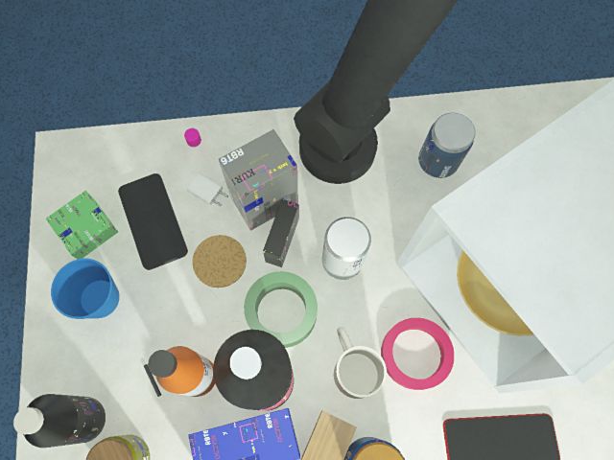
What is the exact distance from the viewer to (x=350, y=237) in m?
0.789

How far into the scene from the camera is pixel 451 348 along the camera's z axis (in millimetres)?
839

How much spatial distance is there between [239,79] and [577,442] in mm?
1334

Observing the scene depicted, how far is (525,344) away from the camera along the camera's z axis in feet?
2.802

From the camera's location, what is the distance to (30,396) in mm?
833

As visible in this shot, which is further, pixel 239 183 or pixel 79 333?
pixel 79 333

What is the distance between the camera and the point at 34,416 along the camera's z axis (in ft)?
2.131

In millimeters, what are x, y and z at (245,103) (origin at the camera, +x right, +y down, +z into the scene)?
(-190, -387, 1699)

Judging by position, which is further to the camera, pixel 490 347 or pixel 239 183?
pixel 490 347

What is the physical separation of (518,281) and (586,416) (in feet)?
1.126

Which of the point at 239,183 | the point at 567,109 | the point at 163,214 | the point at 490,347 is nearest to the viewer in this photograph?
the point at 239,183

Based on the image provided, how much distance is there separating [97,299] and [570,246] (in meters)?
0.680

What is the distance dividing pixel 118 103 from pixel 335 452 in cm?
132.4

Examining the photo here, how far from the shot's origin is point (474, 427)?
0.819 metres

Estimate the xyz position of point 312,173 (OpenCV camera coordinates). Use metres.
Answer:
(0.008, -0.095, 0.943)

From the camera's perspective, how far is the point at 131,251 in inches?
35.69

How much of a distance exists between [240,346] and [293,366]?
0.279 m

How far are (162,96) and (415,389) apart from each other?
1249 millimetres

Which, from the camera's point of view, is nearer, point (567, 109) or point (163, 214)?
point (163, 214)

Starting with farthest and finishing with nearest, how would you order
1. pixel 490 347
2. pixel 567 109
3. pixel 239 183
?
pixel 567 109 > pixel 490 347 > pixel 239 183

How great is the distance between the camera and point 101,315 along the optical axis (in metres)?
0.839

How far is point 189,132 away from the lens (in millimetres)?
952

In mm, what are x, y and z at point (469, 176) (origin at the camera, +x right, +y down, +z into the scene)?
(273, -90, 953)
